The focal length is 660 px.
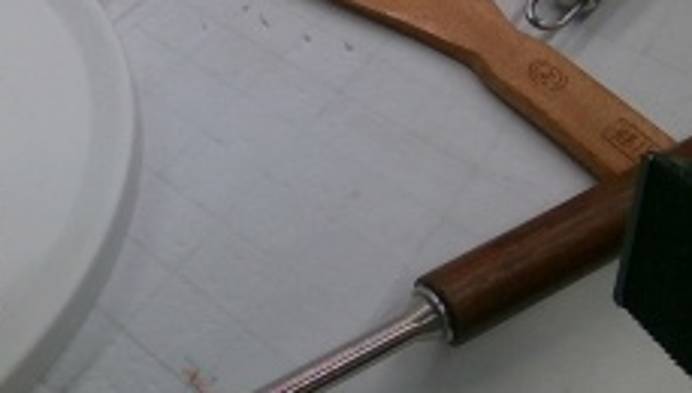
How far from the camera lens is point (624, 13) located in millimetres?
246

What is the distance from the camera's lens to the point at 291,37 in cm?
21.9

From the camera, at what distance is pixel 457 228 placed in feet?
0.62

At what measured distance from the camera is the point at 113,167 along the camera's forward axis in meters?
0.17

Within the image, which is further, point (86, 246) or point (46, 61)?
point (46, 61)

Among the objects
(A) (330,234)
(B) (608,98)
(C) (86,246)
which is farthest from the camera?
(B) (608,98)

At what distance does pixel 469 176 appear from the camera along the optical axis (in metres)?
0.20

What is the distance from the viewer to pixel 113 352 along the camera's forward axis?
0.16m

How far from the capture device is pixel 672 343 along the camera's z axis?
0.09 meters

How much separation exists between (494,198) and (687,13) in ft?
0.38

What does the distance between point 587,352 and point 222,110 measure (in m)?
0.12

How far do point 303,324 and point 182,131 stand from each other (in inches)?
2.70

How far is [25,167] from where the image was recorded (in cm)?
16.7

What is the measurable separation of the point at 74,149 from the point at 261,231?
56 millimetres

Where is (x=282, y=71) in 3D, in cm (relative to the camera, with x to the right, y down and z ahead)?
(-2.1, -4.1, 21.1)

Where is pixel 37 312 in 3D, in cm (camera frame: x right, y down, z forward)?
(-7.2, 2.8, 14.7)

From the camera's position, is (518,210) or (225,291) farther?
(518,210)

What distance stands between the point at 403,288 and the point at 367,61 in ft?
0.26

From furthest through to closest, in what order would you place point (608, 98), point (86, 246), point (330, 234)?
point (608, 98)
point (330, 234)
point (86, 246)

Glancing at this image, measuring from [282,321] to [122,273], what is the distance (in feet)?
0.14

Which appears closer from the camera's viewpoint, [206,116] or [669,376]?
[669,376]

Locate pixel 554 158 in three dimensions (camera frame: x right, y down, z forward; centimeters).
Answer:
(6.0, -1.2, 20.6)

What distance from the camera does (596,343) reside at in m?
0.18
